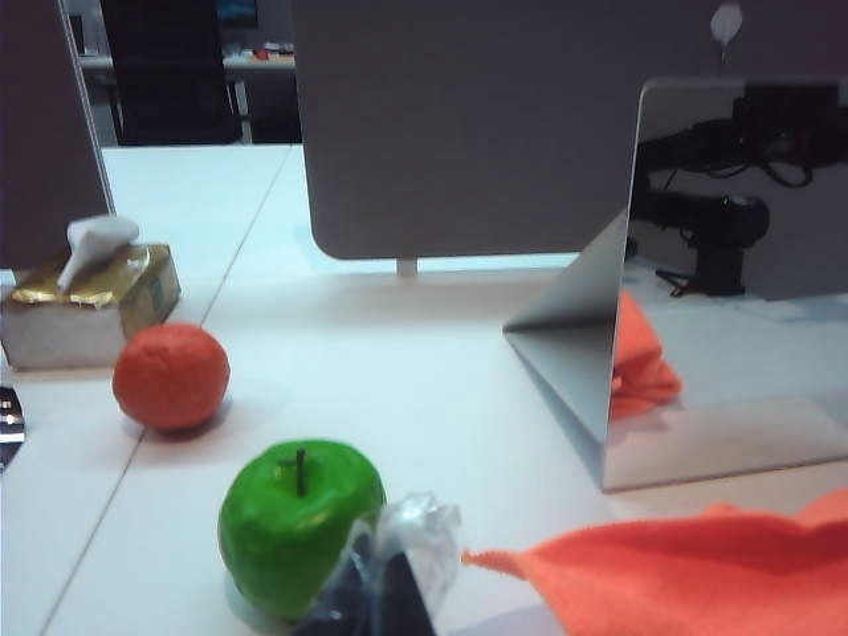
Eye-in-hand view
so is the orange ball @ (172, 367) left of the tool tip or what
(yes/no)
yes

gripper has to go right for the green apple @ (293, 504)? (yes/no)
no

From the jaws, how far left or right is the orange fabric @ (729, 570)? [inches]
The left/right gap between the gripper fingers and the orange fabric @ (729, 570) measures 5.4in right.

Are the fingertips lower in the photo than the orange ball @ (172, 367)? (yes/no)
Yes.

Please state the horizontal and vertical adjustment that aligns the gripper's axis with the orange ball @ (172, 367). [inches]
The in-plane displacement from the gripper axis to the orange ball @ (172, 367) amounts to 6.4in left and 5.4in down.

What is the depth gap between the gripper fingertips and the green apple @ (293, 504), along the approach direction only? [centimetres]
In the pointing direction, the distance still to close between the jaws and the green apple @ (293, 504) is 13.3cm.

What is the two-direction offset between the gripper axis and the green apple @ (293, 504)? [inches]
The sideways and vertical offset from the gripper's axis to the green apple @ (293, 504) is 2.2in left and 5.0in down.

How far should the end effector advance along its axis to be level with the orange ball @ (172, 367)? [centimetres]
For the fingertips to be even with the orange ball @ (172, 367), the arm must advance 25.9cm.

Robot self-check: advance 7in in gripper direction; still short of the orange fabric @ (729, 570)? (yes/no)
no

